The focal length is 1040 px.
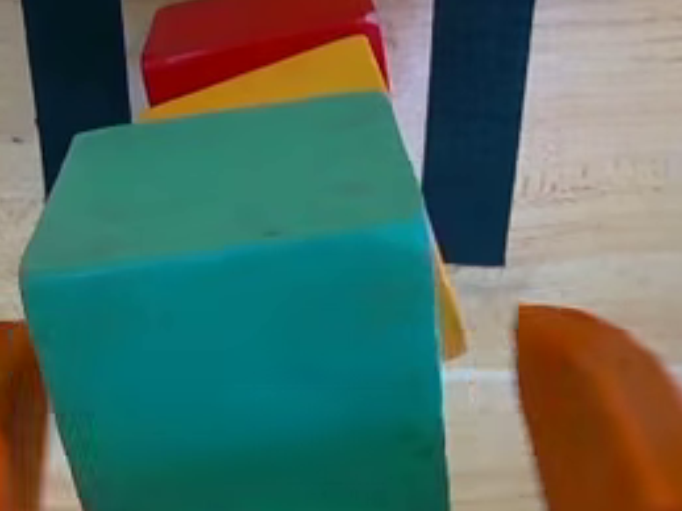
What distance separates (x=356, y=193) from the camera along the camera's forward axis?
113 mm

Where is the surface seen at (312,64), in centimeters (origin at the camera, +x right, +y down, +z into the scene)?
(-0.5, -3.1, 17.1)

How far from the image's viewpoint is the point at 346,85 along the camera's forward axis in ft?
0.55

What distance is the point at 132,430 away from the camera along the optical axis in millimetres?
113

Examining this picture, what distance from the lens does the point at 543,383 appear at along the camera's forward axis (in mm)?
146

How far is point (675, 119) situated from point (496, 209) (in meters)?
0.04

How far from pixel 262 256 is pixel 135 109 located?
0.12 meters

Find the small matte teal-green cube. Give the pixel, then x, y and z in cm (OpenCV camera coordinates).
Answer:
(240, 330), at (-1.1, 0.8, 10.8)

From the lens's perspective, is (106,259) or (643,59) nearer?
(106,259)

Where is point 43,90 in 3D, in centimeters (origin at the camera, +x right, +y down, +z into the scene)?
(-6.2, -3.4, 21.1)

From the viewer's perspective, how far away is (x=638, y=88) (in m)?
0.22

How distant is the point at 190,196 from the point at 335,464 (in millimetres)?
34

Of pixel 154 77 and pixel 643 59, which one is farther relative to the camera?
pixel 643 59

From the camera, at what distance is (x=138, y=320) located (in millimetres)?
107

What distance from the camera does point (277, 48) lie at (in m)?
0.17

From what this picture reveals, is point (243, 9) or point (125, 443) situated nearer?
point (125, 443)

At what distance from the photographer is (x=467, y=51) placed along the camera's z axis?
0.706ft

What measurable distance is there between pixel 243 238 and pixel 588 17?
131mm
